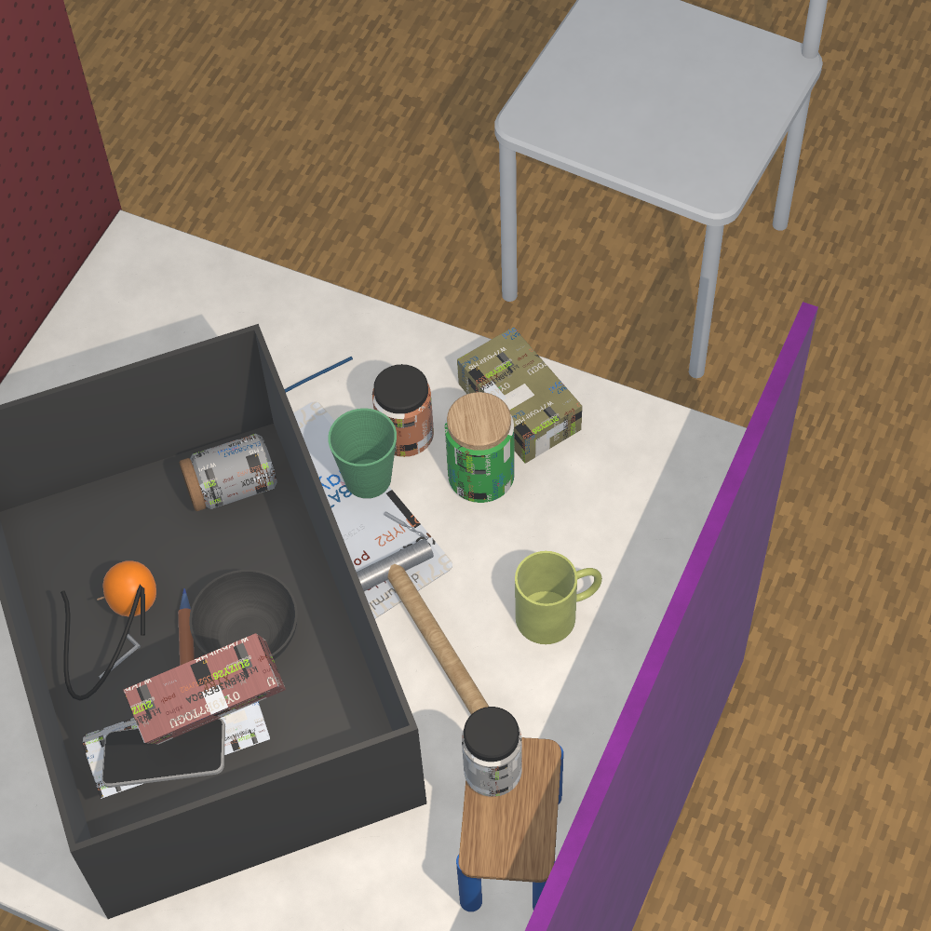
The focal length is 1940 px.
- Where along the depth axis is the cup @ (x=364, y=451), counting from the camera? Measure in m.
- Somewhere near 2.59 metres.
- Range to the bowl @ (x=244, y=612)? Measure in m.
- I'd estimate 2.48 metres.
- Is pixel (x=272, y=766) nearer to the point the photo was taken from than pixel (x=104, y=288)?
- yep
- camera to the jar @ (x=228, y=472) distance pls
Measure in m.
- I'd estimate 2.52 metres.
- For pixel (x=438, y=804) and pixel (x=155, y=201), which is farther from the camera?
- Pixel (x=155, y=201), it's more distant.
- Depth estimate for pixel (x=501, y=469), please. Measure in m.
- Maybe 2.51 metres.
